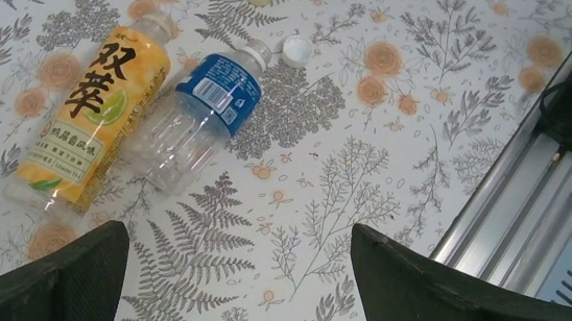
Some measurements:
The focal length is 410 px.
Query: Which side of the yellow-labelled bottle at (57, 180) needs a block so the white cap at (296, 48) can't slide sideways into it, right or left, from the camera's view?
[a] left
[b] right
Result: [b] right
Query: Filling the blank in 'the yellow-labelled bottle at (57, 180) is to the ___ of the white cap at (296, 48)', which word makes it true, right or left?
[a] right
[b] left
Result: [b] left
